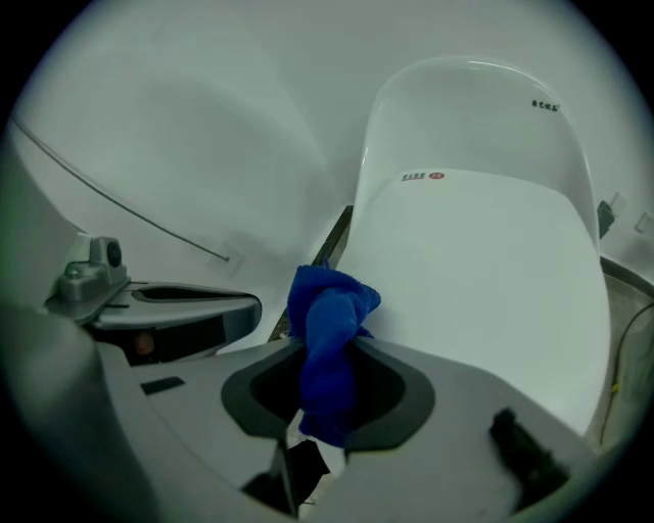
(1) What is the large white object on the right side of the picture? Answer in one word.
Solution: Toilet
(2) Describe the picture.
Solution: A gripper holds a twisted blue cloth in front of a white toilet, seen through a wide-angle lens against white walls.
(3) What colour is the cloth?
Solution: Bright blue
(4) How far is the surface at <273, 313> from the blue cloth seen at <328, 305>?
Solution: 59.3 centimetres
